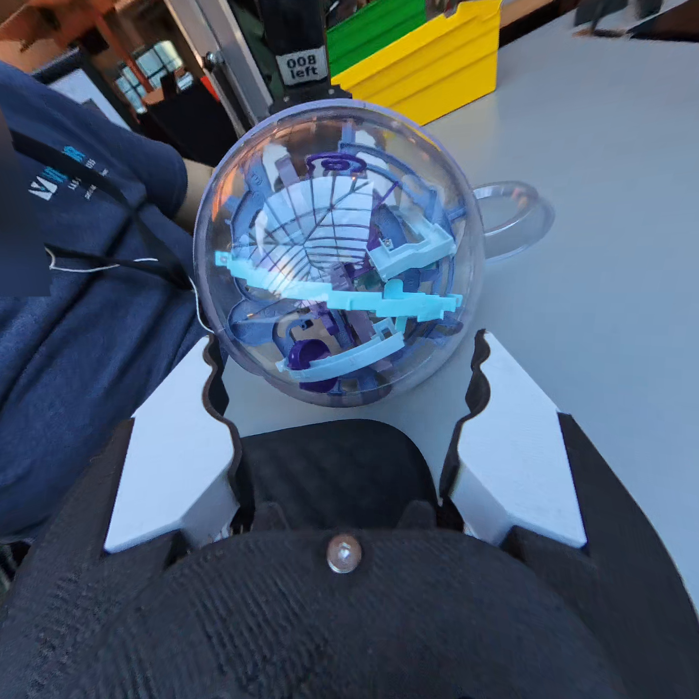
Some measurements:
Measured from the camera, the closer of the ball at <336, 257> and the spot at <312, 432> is the ball at <336, 257>.
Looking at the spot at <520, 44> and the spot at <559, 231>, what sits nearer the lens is the spot at <559, 231>.
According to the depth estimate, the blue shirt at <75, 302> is 24.5 cm from the camera.
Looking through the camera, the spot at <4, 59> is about 443.5 cm away.
